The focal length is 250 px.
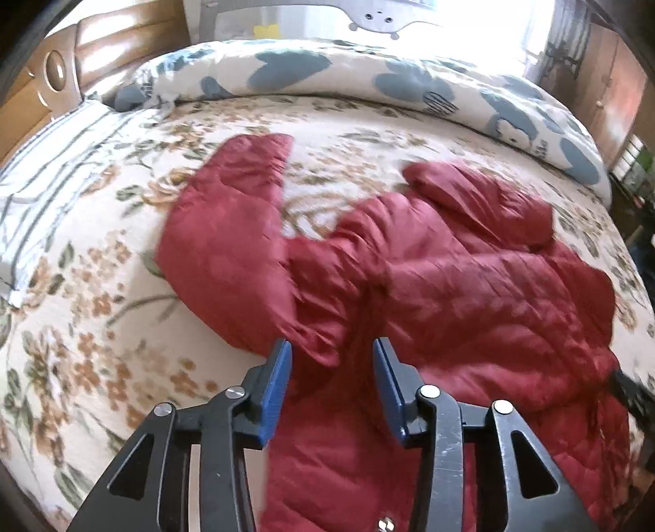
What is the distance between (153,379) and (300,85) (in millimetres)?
699

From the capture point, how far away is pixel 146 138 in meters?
0.437

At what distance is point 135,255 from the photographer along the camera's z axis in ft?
0.828

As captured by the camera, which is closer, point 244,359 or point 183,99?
point 244,359

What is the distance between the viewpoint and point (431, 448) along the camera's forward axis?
52 mm

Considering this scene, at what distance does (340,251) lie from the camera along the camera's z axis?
0.180 m

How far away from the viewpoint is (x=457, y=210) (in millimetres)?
259

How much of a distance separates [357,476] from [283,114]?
2.048ft

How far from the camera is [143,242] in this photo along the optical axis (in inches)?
10.37

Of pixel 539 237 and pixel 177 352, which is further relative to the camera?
pixel 539 237

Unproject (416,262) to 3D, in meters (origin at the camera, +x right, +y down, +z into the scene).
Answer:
(0.059, -0.012, 0.169)

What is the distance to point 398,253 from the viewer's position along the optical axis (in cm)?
20.2

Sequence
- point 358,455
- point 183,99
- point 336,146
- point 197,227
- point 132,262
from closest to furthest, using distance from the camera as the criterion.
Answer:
1. point 358,455
2. point 197,227
3. point 132,262
4. point 336,146
5. point 183,99

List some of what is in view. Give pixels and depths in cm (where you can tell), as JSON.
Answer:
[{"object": "striped pillow", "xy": [37, 184]}, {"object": "dark red quilted jacket", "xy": [450, 287], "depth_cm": 16.2}, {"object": "floral bedspread", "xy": [82, 327]}]

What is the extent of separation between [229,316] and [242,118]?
19.94 inches

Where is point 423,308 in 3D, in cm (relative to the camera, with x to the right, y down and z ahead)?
(6.1, 1.9, 15.9)

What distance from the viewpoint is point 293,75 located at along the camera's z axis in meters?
0.502

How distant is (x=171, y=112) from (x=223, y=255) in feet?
2.323
